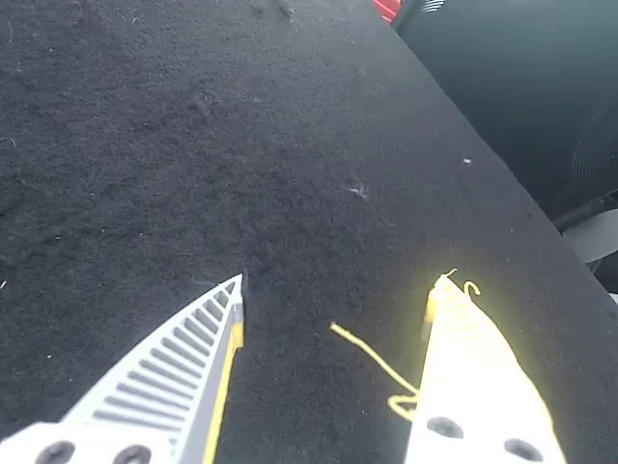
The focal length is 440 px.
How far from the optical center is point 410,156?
1.143 ft

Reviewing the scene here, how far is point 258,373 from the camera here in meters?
0.20

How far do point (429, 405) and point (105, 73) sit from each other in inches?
9.50

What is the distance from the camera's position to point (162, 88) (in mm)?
261

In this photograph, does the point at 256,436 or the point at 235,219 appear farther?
the point at 235,219

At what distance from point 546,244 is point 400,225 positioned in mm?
164

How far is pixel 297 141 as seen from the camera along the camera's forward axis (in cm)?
29.3

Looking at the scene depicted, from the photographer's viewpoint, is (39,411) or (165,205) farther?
(165,205)

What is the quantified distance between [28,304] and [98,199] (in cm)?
5.7

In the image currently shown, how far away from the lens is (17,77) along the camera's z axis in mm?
219

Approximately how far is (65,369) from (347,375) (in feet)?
0.42

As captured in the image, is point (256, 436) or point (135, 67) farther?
point (135, 67)

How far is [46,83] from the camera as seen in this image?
225 mm

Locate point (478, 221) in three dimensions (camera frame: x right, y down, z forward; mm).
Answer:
(143, -4, 349)

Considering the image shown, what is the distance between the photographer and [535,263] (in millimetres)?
357

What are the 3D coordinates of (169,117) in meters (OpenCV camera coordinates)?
(-0.074, -0.062, 0.251)

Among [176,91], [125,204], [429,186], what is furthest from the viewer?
[429,186]

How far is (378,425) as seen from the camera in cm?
21.7

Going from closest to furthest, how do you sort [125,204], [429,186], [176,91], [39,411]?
[39,411]
[125,204]
[176,91]
[429,186]

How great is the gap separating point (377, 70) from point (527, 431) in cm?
36.4

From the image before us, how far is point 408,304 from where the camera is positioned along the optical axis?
0.878 feet

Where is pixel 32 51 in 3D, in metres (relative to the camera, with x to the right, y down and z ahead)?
(-0.140, -0.092, 0.231)

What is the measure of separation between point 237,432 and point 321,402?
4.4 cm
